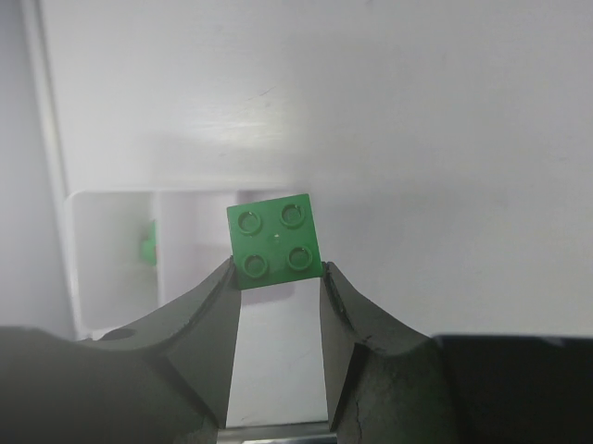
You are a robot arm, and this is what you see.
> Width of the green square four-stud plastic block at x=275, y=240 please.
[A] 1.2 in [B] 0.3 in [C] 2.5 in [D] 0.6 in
A
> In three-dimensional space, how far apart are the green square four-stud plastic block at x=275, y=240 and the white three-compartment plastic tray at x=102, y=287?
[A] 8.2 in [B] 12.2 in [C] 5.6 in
A
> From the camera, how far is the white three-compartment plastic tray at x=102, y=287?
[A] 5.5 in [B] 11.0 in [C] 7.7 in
B
